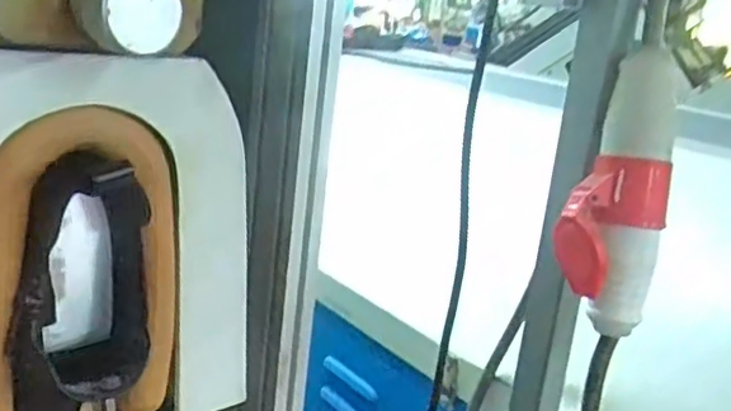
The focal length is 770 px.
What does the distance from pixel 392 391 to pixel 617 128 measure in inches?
21.53

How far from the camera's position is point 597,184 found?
52.9cm

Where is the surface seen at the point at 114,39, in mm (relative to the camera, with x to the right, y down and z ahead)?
(-95, -63, 291)

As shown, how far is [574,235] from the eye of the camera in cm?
52.0

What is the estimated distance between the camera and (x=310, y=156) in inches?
21.33

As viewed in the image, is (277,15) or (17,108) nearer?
(17,108)

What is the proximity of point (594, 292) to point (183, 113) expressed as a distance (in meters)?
0.308

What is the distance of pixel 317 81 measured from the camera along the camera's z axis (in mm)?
528

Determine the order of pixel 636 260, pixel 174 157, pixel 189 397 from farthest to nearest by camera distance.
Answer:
1. pixel 636 260
2. pixel 189 397
3. pixel 174 157

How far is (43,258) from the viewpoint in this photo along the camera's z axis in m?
0.340

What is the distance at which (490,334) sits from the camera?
0.828m

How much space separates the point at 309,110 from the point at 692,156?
736 mm

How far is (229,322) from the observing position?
429 millimetres

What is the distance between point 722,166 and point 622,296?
0.574 m

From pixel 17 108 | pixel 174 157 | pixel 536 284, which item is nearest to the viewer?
pixel 17 108

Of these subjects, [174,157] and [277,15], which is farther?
[277,15]

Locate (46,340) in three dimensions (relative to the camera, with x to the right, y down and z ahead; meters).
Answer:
(-0.151, 0.064, 0.364)

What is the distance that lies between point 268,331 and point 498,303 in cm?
31.1

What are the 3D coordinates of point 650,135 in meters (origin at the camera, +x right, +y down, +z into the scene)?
(0.194, -0.048, 0.521)

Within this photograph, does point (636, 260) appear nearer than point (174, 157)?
No

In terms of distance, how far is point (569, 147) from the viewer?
0.578 meters

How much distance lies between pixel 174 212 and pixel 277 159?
0.172 metres

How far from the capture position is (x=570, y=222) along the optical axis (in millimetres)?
524
